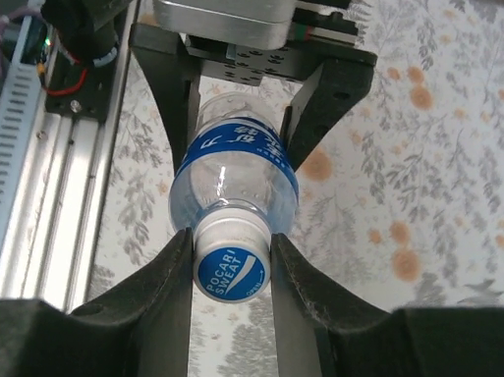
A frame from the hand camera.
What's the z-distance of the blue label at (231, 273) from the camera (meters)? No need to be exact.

0.14m

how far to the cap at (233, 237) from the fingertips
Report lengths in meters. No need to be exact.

0.01m

